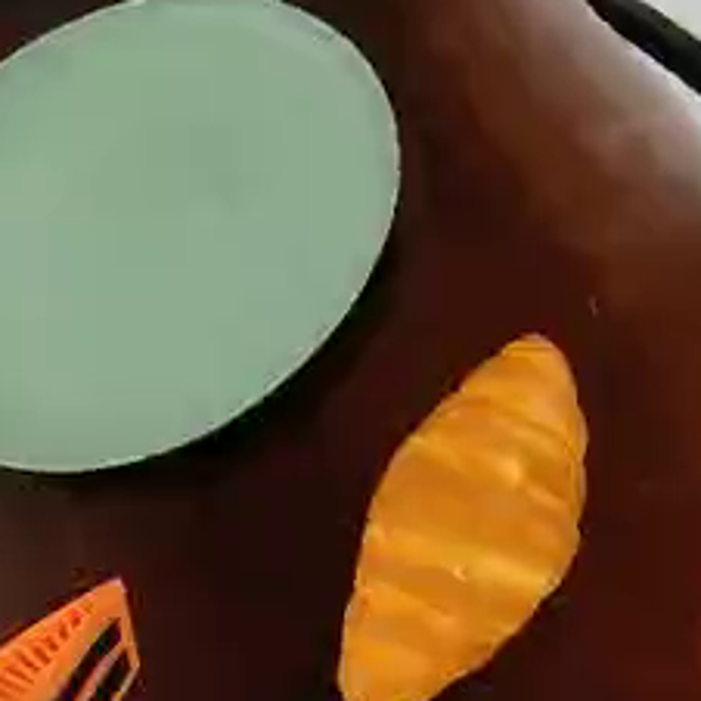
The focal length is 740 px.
Input: If the image were rotated by two quarter turns, would the orange croissant sit on the left or right?
Output: left
Input: Once the photo is flipped left to right, which side of the frame holds the green plate located at <134, 224>, left or right?
Output: right
